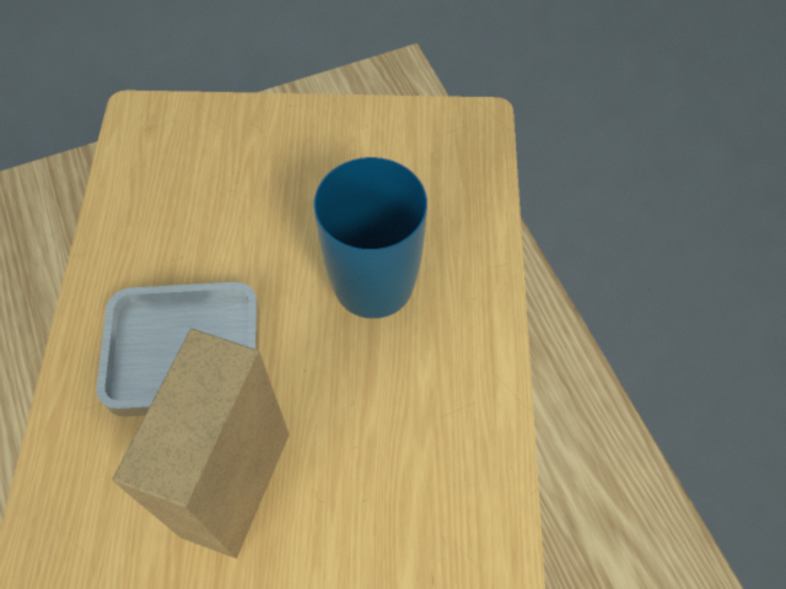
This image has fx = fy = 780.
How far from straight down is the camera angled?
about 28°
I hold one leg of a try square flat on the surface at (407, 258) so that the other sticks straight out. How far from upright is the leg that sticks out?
about 89°
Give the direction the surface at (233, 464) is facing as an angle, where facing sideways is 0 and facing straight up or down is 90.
about 0°
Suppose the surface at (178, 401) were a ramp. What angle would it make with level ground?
about 0°
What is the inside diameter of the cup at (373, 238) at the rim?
about 0.07 m
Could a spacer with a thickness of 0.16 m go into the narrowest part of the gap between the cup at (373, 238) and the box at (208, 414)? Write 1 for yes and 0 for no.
0
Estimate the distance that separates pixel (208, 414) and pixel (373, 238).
about 0.22 m
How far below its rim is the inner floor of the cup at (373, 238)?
about 0.10 m
